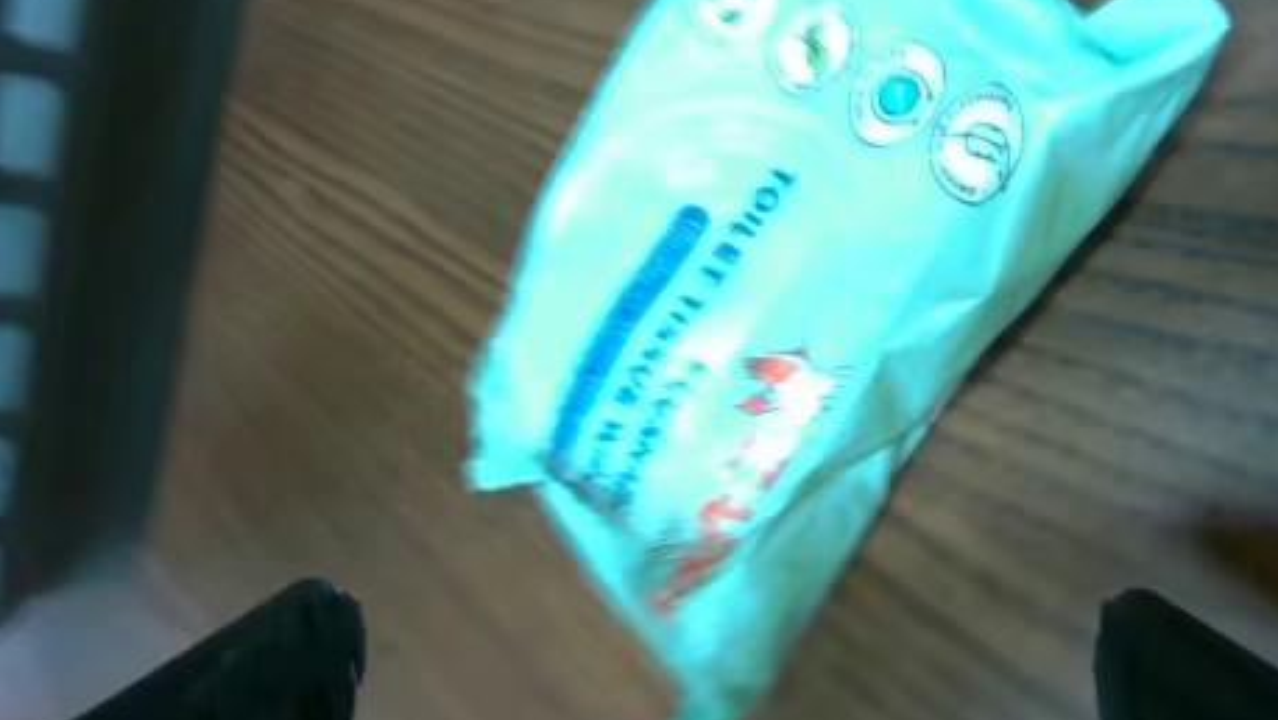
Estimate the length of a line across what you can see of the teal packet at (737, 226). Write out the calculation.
Actual size ≈ 7.0 cm
Endpoints: (583, 115), (957, 384)
Size in the image = √((957 − 583)² + (384 − 115)²) = 461 px
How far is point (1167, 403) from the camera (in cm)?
11.8
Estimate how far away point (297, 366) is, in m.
0.260
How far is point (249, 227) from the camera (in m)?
0.283
